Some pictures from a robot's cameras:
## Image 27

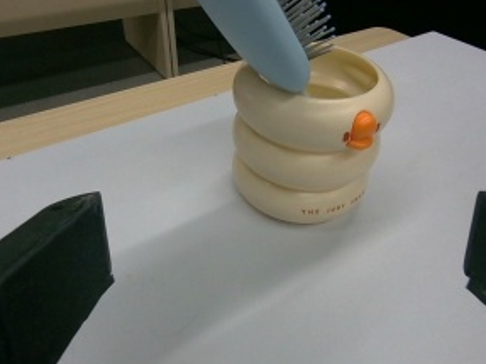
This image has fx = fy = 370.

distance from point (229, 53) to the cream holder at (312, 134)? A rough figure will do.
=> A straight line from point (229, 53) to the cream holder at (312, 134) would be 196cm long.
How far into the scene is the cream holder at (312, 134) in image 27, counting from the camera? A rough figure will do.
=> The photo places the cream holder at (312, 134) in image 27 at a depth of 21cm.
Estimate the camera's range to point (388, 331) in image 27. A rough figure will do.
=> Point (388, 331) in image 27 sits 21cm from the camera.
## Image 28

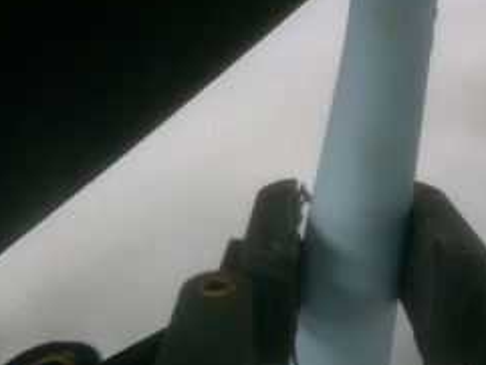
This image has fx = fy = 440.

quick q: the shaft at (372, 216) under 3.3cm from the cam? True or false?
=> False.
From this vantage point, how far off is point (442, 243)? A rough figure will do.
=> Looking through the camera, point (442, 243) is about 7cm away.
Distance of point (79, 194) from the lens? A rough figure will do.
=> Point (79, 194) has a depth from the camera of 40cm.
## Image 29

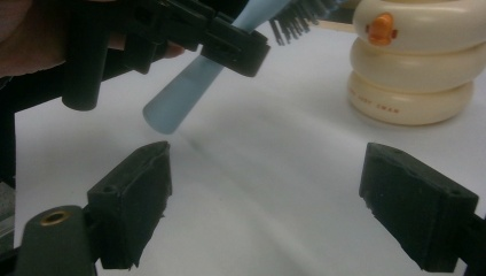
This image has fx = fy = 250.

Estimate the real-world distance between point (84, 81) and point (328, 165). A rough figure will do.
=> The actual distance between point (84, 81) and point (328, 165) is close to 19cm.
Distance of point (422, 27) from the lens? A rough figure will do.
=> Point (422, 27) sits 17cm from the camera.
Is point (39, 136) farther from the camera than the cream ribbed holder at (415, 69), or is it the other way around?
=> Of point (39, 136) and the cream ribbed holder at (415, 69), the one with the larger depth is point (39, 136).
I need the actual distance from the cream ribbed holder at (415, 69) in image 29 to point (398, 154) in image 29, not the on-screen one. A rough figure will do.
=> Between the cream ribbed holder at (415, 69) in image 29 and point (398, 154) in image 29, the distance is 15cm.
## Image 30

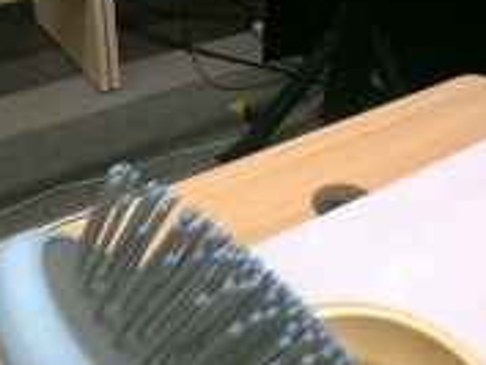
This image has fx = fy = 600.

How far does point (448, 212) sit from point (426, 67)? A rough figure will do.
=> Straight-line distance, point (426, 67) to point (448, 212): 104cm.
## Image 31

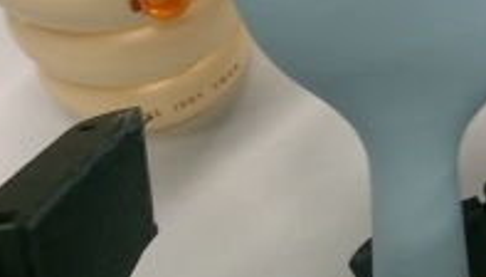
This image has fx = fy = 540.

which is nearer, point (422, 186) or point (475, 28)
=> Comparing how far point (422, 186) and point (475, 28) are from the camera, the nearer is point (475, 28).
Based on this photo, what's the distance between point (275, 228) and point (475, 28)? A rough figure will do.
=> The distance of point (275, 228) from point (475, 28) is about 15cm.
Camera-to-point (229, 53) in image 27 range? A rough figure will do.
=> In camera coordinates, point (229, 53) in image 27 has a depth of 204cm.
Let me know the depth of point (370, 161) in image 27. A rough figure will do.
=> Looking through the camera, point (370, 161) in image 27 is about 24cm away.
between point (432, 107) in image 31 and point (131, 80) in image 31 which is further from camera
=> In terms of distance to the camera, between point (432, 107) in image 31 and point (131, 80) in image 31 the larger belongs to point (131, 80) in image 31.
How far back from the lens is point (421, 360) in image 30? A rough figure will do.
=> The estimated depth of point (421, 360) in image 30 from the camera is 22cm.
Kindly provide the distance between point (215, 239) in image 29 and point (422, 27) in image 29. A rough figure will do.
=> The actual distance between point (215, 239) in image 29 and point (422, 27) in image 29 is close to 20cm.
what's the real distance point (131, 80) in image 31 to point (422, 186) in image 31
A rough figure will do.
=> Straight-line distance, point (131, 80) in image 31 to point (422, 186) in image 31: 14cm.
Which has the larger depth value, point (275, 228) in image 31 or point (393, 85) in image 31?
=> Of the two, point (275, 228) in image 31 and point (393, 85) in image 31, the farther is point (275, 228) in image 31.
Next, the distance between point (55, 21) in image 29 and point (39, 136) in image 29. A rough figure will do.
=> Point (55, 21) in image 29 and point (39, 136) in image 29 sit about 22cm from each other.
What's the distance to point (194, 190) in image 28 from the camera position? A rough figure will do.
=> Point (194, 190) in image 28 lies at roughly 30cm from the camera.
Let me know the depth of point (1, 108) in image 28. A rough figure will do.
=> Judging by eye, point (1, 108) in image 28 is 51cm from the camera.
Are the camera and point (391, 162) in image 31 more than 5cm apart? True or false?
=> True.
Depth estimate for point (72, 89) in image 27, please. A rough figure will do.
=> Relative to the camera, point (72, 89) in image 27 sits at a depth of 170cm.
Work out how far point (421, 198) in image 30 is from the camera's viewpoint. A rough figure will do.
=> The camera sees point (421, 198) in image 30 at a depth of 43cm.
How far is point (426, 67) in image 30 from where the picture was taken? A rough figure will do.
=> The camera sees point (426, 67) in image 30 at a depth of 138cm.
